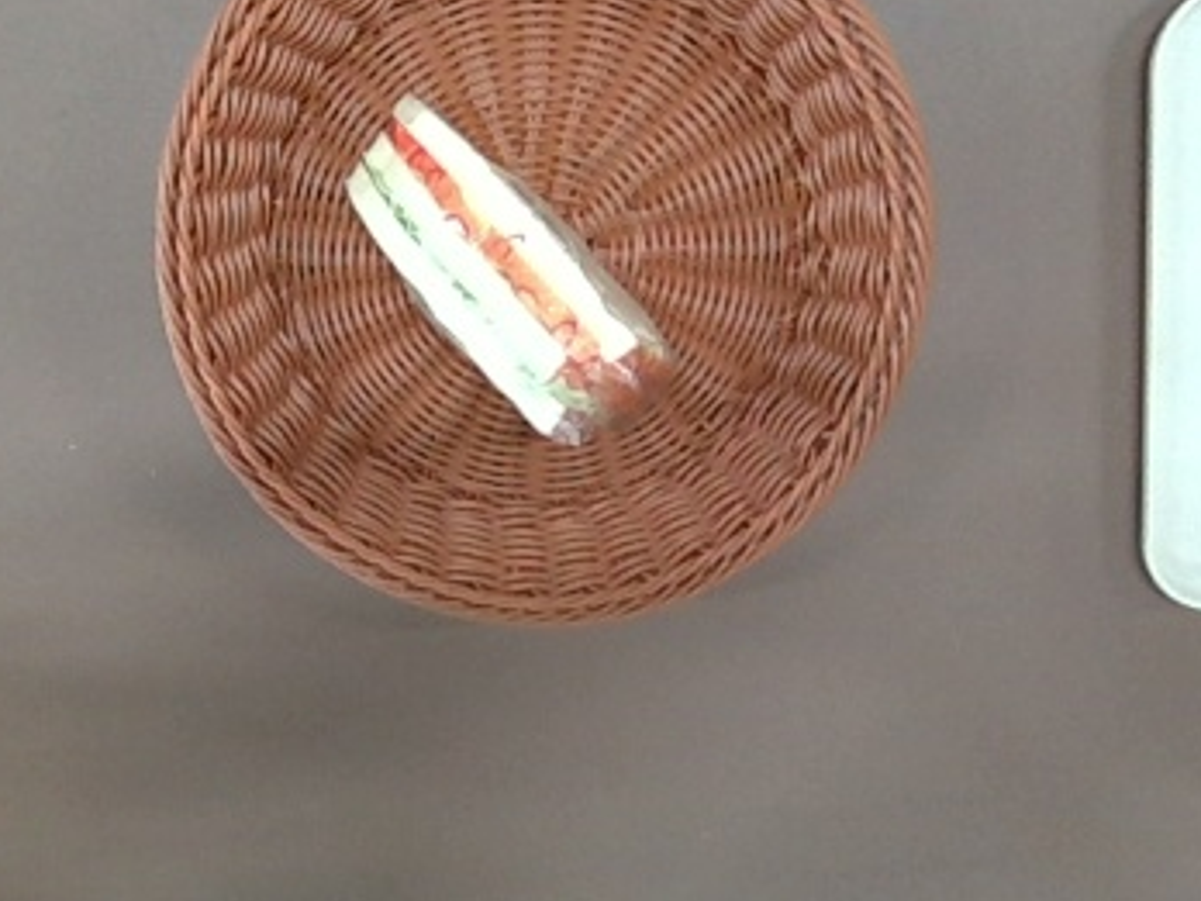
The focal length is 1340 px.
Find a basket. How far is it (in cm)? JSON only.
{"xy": [781, 39], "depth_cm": 50.4}
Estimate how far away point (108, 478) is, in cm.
58.9
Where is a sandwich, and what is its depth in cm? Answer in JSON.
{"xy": [498, 267], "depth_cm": 46.5}
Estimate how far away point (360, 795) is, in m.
0.630
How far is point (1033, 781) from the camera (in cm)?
62.7
